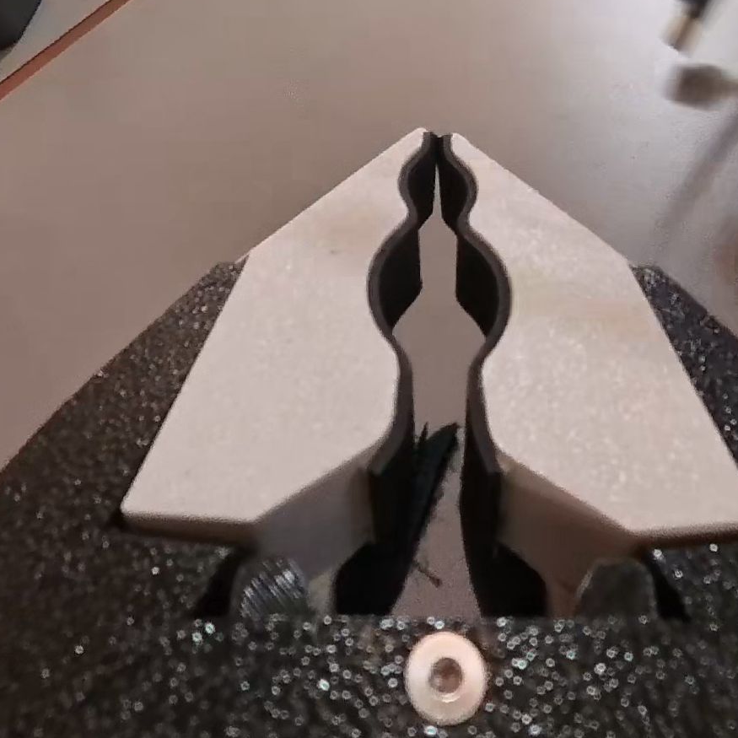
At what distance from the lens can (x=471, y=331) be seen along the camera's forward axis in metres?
0.21

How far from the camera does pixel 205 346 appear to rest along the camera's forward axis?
0.284ft

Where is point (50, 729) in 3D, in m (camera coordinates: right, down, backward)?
(-0.021, 0.023, -0.057)

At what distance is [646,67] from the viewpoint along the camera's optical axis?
23.1 centimetres

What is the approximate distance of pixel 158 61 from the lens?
35.9 cm

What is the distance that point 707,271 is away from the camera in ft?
0.61

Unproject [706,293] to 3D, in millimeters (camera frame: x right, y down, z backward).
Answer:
(96, -23, -183)

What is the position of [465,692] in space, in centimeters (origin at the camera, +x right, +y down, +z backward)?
(0.8, 2.3, -5.8)

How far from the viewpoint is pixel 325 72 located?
0.30 m

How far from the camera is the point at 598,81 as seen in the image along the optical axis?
0.24 m

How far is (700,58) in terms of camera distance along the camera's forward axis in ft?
0.73

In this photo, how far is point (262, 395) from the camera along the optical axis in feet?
0.27
